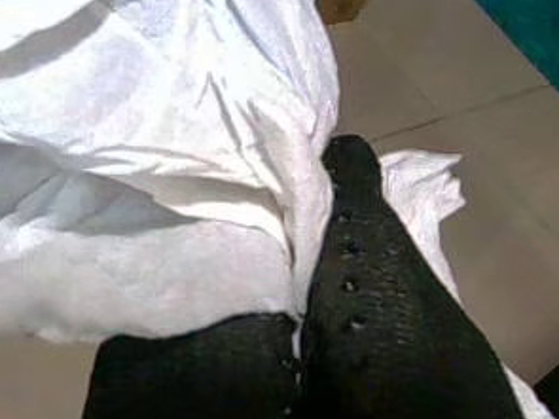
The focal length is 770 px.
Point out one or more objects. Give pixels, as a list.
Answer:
- crumpled white tissue (131, 88)

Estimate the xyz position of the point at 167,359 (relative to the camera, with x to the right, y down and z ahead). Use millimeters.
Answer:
(-9, 12, 62)

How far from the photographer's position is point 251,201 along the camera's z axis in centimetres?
6.9

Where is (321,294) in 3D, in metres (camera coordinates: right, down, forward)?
(0.003, 0.007, 0.067)

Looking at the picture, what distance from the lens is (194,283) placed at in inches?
2.54

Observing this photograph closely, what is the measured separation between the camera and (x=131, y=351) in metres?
0.063

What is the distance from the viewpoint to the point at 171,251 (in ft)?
0.217

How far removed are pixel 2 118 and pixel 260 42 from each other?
0.030 meters

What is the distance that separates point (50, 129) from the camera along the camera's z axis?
0.067 metres

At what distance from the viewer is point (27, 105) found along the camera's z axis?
0.068 metres

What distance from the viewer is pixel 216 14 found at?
8.3 cm

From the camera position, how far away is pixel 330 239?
71 millimetres
